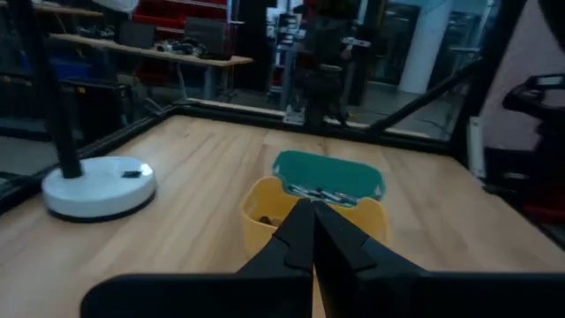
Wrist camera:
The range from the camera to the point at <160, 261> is 29 centimetres.
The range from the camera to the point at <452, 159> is 71 centimetres.
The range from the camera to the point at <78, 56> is 286 centimetres.
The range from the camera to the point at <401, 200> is 48 centimetres.
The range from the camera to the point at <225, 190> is 44 centimetres.
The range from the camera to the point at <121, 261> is 29 centimetres.
